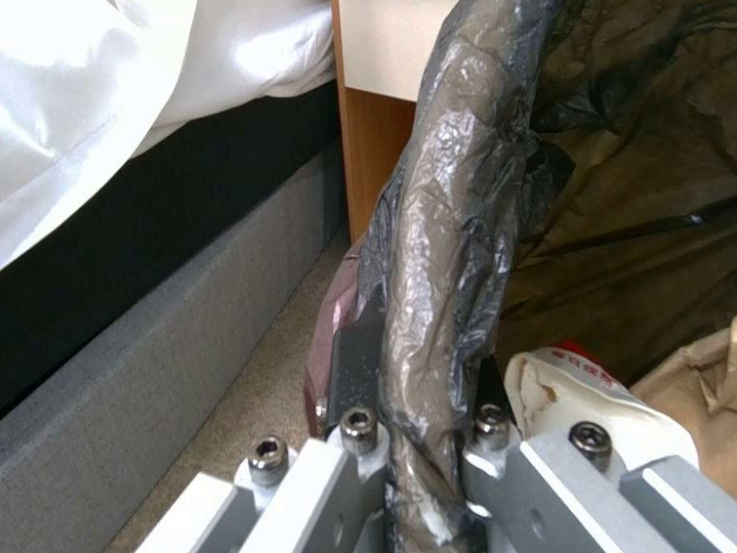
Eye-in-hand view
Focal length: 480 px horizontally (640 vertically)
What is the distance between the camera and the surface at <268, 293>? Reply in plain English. The depth is 72.9 centimeters.
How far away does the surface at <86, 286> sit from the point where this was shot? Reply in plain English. Depth: 46.8 centimeters.
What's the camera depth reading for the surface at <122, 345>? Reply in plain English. 51.0 centimeters or so.
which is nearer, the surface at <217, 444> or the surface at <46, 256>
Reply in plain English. Pretty sure it's the surface at <46, 256>.
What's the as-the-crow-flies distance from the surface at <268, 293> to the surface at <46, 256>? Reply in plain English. My estimate is 33.4 centimeters.
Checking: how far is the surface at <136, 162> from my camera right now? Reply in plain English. Its depth is about 48.1 centimeters.
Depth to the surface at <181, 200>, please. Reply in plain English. Its depth is about 54.0 centimeters.
